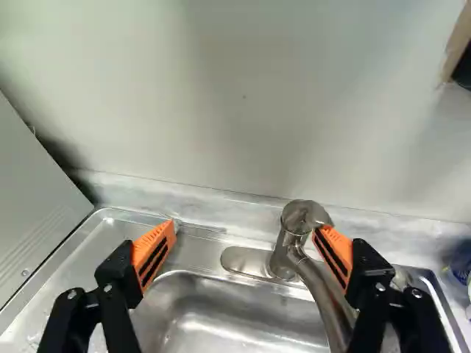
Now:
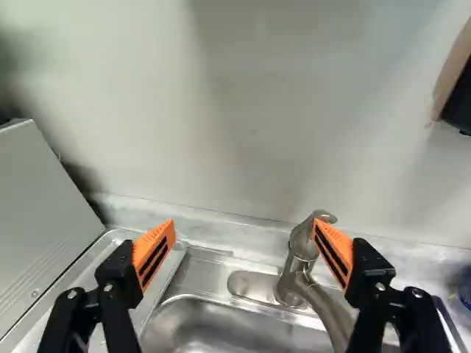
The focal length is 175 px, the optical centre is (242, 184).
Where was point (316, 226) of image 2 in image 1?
moved
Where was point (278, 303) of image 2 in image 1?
[271, 277]
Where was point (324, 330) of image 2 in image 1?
[313, 301]
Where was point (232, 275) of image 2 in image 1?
[225, 251]
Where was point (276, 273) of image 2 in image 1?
[269, 248]
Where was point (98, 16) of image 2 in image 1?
out of view
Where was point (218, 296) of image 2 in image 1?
[212, 272]
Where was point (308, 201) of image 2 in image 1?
[303, 176]
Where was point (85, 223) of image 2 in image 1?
[71, 203]
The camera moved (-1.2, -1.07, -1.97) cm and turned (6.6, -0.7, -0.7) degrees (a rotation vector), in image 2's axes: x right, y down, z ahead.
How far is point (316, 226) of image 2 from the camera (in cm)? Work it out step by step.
Same point in image 1: it moved, so can't triangulate
Depth ≈ 17.0 cm
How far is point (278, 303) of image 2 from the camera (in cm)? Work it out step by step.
Same point in image 1: (271, 277)
Lens distortion: small
Without the rotation = (271, 277) rotated by (-6.6, 0.7, 0.7) degrees = (274, 305)
Disparity in x = 274 - 278 = -4 px, too small to triangulate
Depth ≈ 34.2 cm
